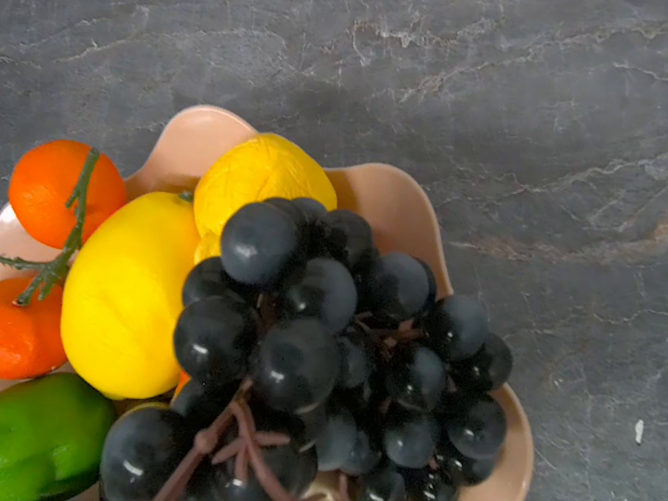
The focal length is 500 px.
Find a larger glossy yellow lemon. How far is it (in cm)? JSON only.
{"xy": [133, 264], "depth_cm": 19.2}
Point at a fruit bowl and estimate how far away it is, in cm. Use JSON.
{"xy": [207, 131], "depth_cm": 22.1}
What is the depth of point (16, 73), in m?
0.338
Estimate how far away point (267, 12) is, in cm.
30.8
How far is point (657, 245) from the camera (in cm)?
23.3
